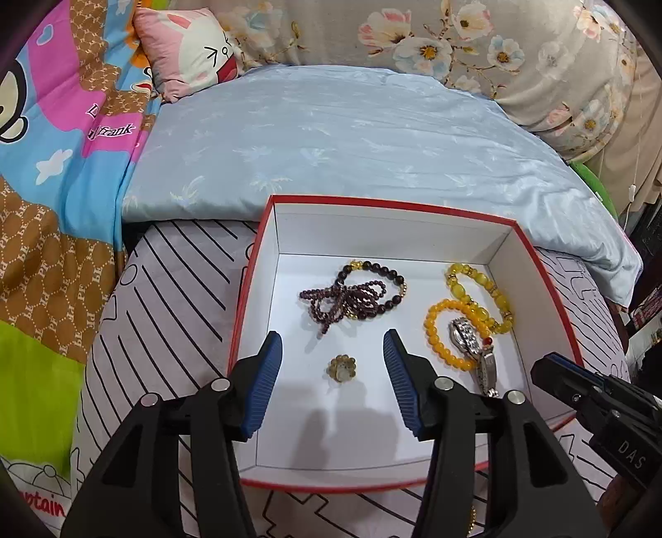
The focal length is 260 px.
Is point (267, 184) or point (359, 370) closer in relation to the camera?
point (359, 370)

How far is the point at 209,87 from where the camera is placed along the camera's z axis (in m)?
0.535

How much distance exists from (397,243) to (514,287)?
0.126 metres

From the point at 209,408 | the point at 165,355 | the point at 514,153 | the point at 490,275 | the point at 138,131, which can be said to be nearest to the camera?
the point at 209,408

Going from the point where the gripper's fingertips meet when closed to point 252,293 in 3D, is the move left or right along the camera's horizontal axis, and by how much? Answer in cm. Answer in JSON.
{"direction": "left", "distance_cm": 4.4}

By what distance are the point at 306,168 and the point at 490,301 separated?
233 millimetres

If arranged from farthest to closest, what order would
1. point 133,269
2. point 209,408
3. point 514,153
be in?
point 514,153
point 133,269
point 209,408

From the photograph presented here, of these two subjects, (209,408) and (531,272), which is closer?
(209,408)

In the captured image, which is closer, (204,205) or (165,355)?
(165,355)

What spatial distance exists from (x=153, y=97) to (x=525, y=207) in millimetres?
811

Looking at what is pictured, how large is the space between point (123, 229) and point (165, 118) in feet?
1.032

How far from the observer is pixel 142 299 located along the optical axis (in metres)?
0.181

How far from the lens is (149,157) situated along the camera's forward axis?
0.268 metres

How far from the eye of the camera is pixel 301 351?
173 millimetres

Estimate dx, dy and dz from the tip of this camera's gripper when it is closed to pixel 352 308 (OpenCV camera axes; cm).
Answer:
(1.6, -0.5, 6.2)

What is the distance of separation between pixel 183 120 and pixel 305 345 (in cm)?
45.5

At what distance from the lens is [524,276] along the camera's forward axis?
18.4 centimetres

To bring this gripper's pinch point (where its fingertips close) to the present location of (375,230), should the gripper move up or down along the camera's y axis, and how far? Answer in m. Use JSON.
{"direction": "up", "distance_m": 0.067}

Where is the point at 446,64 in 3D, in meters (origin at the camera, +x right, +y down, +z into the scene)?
(0.431, -0.764, 0.646)

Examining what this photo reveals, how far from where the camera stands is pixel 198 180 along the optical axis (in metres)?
0.232

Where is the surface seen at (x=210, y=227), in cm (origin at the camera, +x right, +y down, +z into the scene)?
(-12.4, -4.2, 24.0)

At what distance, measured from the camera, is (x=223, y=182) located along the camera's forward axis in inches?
9.12

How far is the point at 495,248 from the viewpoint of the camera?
0.222m

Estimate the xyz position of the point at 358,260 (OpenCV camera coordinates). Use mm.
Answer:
(24, -8, 228)

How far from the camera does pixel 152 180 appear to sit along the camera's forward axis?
0.232 metres

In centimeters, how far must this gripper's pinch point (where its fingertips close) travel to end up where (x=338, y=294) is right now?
6.2

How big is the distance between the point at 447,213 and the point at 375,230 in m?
0.064
